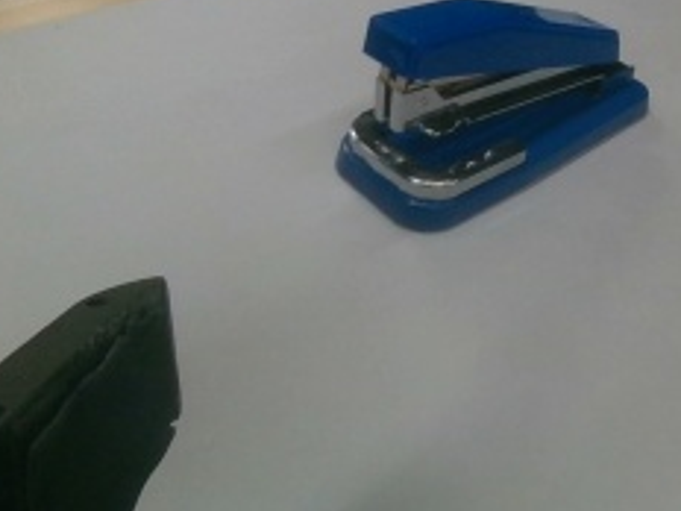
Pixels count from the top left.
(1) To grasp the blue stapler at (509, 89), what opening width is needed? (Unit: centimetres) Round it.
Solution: 7
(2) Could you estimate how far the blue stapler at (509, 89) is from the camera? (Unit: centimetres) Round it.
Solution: 23
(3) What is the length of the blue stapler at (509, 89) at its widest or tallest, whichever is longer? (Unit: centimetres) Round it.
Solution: 11
